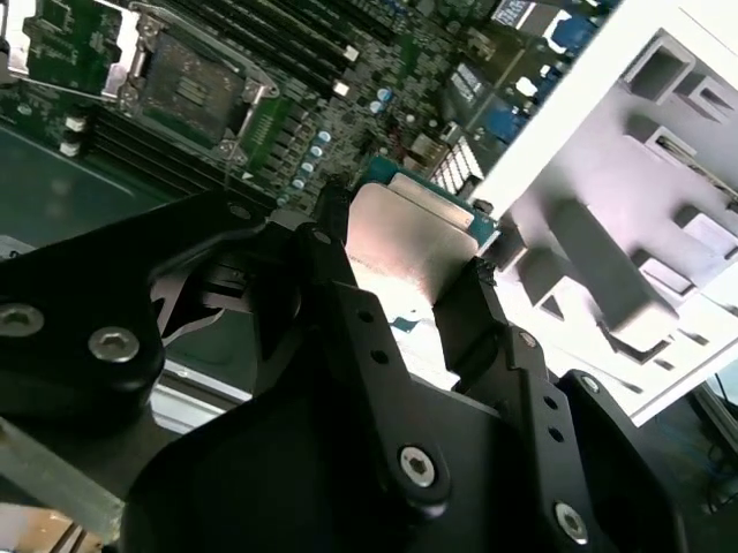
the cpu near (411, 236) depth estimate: 14 cm
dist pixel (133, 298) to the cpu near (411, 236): 9 cm
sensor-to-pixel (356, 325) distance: 8 cm
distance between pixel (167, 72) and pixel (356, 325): 29 cm
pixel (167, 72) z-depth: 30 cm
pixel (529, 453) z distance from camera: 8 cm
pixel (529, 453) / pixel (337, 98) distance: 28 cm
